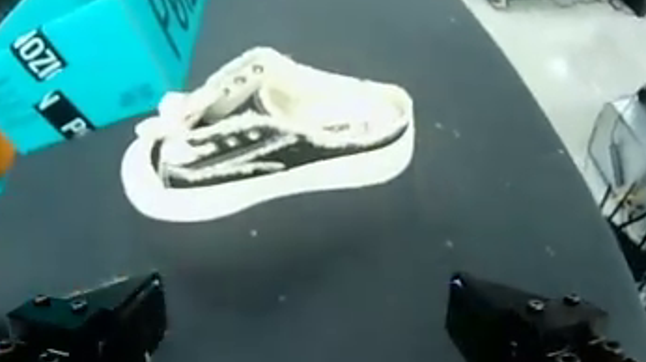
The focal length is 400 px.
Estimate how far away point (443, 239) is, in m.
0.276
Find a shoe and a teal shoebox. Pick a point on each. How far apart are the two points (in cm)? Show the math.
Shoe: pixel (275, 127), depth ≈ 26.8 cm
Teal shoebox: pixel (96, 43), depth ≈ 36.7 cm
Gap in the image plane ≈ 22.8 cm
Depth gap = 36.7 - 26.8 = 9.9 cm
Straight-line distance = √(gap in the image plane² + depth gap²) = √(22.8² + 9.9²) = 24.9 cm
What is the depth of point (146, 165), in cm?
32.0
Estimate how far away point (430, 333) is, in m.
0.233
